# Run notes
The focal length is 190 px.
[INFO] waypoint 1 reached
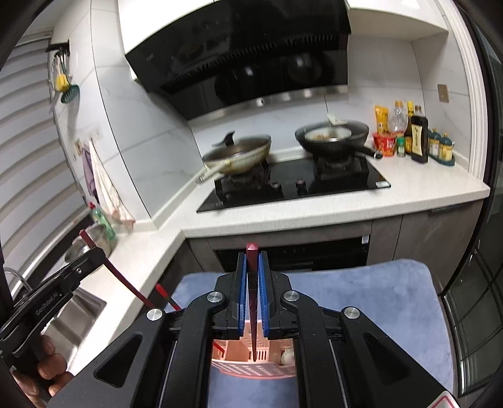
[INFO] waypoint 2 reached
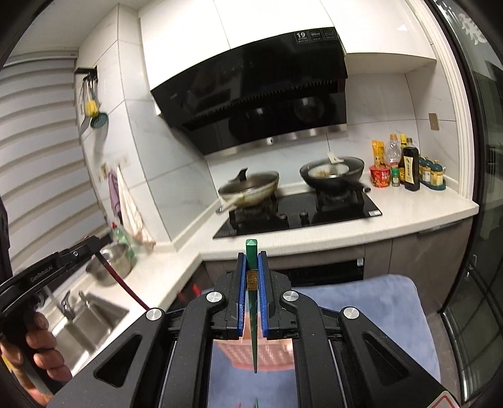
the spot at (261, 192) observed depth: 0.89 m
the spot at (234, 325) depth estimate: 0.06 m
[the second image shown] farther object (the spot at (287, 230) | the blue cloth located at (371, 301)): the spot at (287, 230)
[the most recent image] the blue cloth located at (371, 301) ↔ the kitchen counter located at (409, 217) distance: 0.41 m
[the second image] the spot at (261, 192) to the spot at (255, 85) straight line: 0.49 m
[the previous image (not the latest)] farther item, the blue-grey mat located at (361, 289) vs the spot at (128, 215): the spot at (128, 215)
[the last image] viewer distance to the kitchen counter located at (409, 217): 0.59 m
